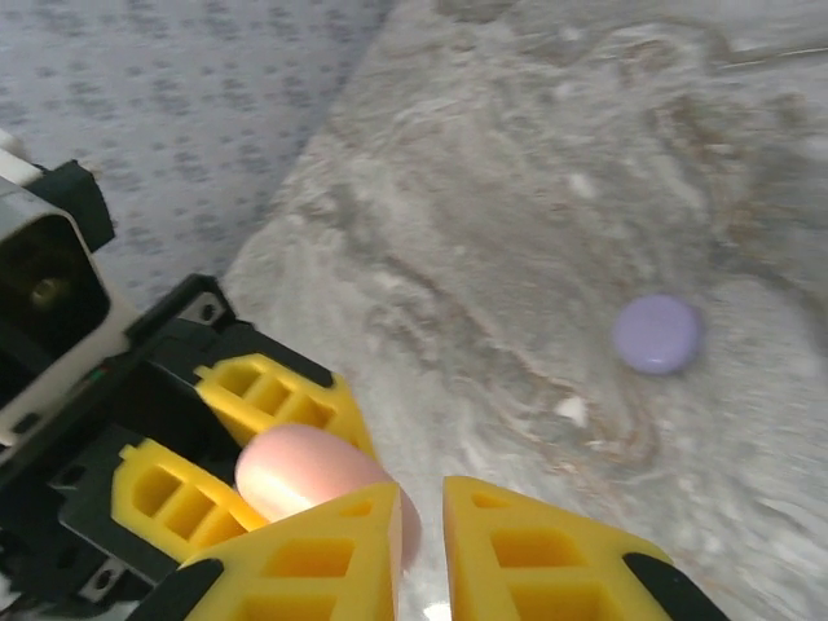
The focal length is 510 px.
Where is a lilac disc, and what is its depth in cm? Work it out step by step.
Pixel: (657, 331)
Edges: (657, 294), (657, 374)
Size in the image = 374 - 294 = 80 px
True size ~ 4.9 cm
Distance from the camera = focal length * true size / size in the image = 510 * 4.9 / 80 = 31.2 cm
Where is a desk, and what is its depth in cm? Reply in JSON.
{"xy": [519, 194], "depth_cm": 43.3}
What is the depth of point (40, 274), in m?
0.112
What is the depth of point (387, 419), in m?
0.422
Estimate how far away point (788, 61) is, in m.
0.336
